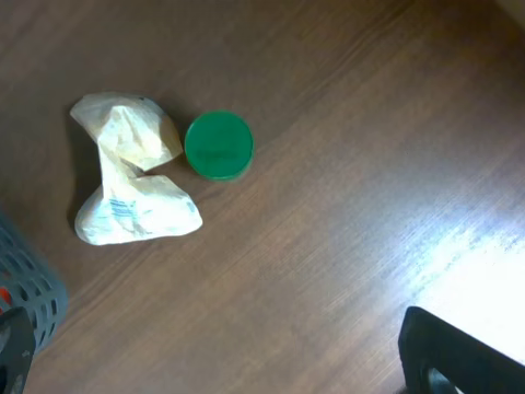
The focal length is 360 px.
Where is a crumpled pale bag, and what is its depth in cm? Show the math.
Location: (130, 176)
Opposite edges: (125, 94), (139, 239)
Apparent size = √((139 − 125)² + (239 − 94)²) = 146 px
Real size ≈ 15.8 cm
Distance = focal length × real size / apparent size = 360 × 15.8 / 146 = 39.0 cm
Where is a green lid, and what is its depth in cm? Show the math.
Location: (219, 145)
Opposite edges: (184, 145), (253, 145)
Apparent size = 253 − 184 = 69 px
Real size ≈ 6.6 cm
Distance = focal length × real size / apparent size = 360 × 6.6 / 69 = 34.4 cm
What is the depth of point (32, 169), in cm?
44.1
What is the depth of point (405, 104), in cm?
41.1
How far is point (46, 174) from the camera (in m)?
0.439
